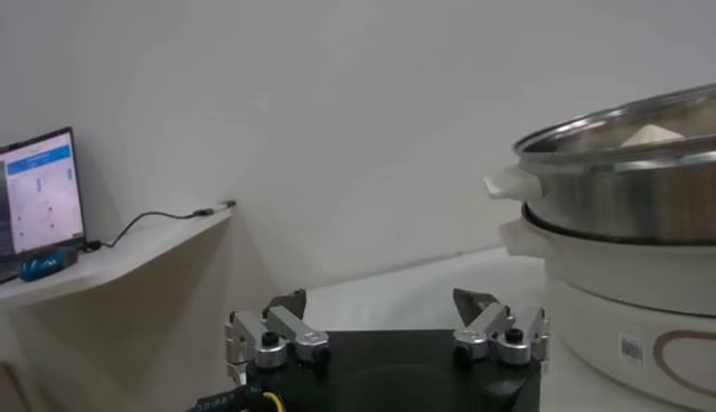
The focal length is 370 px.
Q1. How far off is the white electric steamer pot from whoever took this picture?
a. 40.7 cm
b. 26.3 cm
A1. b. 26.3 cm

